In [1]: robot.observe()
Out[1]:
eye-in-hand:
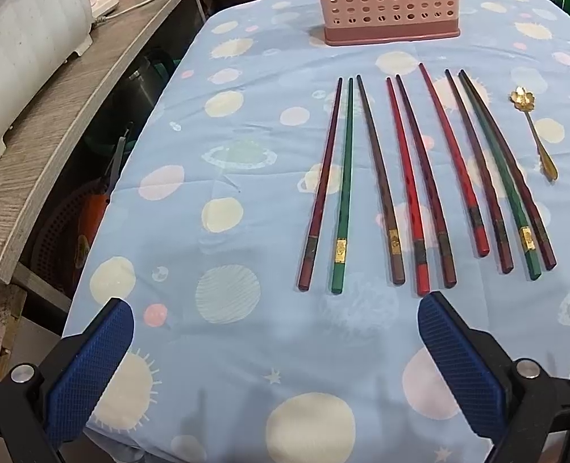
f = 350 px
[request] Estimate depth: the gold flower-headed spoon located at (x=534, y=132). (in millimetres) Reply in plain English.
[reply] The depth at the gold flower-headed spoon located at (x=534, y=132) is 263 mm.
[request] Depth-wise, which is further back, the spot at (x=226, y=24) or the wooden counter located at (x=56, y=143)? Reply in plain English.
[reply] Given the spot at (x=226, y=24) and the wooden counter located at (x=56, y=143), the farther one from the lens is the spot at (x=226, y=24).
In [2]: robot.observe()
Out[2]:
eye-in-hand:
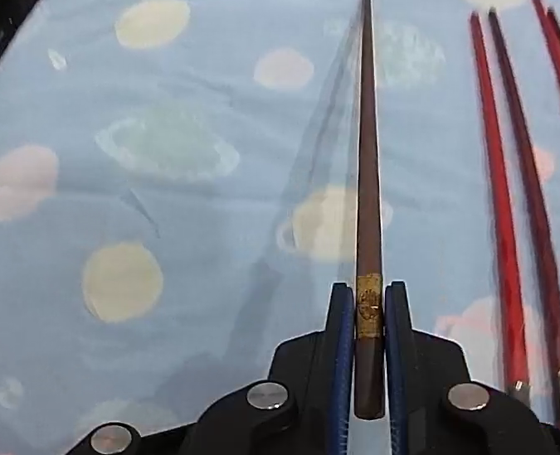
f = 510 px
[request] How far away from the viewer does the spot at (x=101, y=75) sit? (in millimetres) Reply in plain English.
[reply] The camera is separated from the spot at (x=101, y=75) by 258 mm.
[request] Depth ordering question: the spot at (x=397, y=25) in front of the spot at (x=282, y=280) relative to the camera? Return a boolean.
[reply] False
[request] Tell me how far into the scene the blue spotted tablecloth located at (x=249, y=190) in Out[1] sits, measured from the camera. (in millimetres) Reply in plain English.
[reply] The distance between the lens and the blue spotted tablecloth located at (x=249, y=190) in Out[1] is 294 mm.
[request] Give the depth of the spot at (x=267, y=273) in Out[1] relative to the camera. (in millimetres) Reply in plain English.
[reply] The spot at (x=267, y=273) in Out[1] appears at a camera distance of 250 mm.
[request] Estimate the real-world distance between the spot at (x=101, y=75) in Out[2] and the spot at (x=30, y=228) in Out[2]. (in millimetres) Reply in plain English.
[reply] The real-world distance between the spot at (x=101, y=75) in Out[2] and the spot at (x=30, y=228) in Out[2] is approximately 93 mm.
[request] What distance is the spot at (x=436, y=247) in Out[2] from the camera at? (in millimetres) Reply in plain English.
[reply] From the lens, the spot at (x=436, y=247) in Out[2] is about 195 mm away.
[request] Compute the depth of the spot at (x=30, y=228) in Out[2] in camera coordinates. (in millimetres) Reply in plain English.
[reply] The spot at (x=30, y=228) in Out[2] lies at roughly 218 mm from the camera.
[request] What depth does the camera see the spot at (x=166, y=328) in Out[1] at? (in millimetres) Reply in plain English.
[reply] The spot at (x=166, y=328) in Out[1] sits 239 mm from the camera.
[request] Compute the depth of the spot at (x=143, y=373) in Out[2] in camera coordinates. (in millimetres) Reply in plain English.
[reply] The spot at (x=143, y=373) in Out[2] appears at a camera distance of 184 mm.
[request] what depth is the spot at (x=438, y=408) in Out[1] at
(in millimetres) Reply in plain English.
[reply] The spot at (x=438, y=408) in Out[1] sits 175 mm from the camera.
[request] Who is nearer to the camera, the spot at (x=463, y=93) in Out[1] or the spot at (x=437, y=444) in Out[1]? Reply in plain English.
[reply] Checking the spot at (x=463, y=93) in Out[1] against the spot at (x=437, y=444) in Out[1], the one with less depth is the spot at (x=437, y=444) in Out[1].
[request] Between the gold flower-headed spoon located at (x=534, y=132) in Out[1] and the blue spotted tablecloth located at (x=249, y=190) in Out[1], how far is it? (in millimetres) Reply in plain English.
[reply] The straight-line distance between the blue spotted tablecloth located at (x=249, y=190) in Out[1] and the gold flower-headed spoon located at (x=534, y=132) in Out[1] is 279 mm.
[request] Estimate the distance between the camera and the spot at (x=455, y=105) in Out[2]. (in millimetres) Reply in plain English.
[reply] Seen from the camera, the spot at (x=455, y=105) in Out[2] lies at a depth of 227 mm.
